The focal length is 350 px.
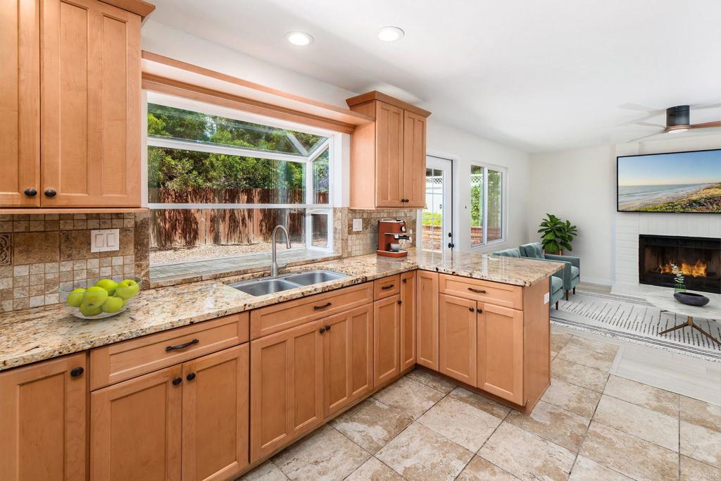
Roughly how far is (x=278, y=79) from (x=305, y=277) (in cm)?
148

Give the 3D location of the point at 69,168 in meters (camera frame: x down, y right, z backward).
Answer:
(-0.30, -1.22, -1.48)

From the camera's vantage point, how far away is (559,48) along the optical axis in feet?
7.76

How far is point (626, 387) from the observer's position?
105 inches

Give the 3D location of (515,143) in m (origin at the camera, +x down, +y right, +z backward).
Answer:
(-1.55, 2.47, -5.62)

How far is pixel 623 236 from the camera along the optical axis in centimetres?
567

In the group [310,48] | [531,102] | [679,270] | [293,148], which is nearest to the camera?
[310,48]

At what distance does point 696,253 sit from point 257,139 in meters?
6.23

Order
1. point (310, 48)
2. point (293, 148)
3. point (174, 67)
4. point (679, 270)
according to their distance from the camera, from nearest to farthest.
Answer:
point (174, 67), point (310, 48), point (293, 148), point (679, 270)

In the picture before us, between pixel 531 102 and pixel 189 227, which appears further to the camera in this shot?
pixel 531 102

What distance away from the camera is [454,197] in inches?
185

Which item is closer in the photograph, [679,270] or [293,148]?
[293,148]

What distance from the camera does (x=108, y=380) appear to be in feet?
4.34

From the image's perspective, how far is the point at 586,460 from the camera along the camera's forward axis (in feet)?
6.20

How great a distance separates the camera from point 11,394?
1139 mm

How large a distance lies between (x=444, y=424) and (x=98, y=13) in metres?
2.79

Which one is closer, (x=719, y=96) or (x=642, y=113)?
(x=719, y=96)

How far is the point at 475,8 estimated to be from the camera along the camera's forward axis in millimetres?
1896

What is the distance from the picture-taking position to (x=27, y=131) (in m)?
1.38

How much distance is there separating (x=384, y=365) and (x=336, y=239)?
1.14 meters

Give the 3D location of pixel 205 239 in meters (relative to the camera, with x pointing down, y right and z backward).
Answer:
(0.00, -1.07, -2.45)

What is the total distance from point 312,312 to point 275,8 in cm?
166

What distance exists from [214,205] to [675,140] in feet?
20.9
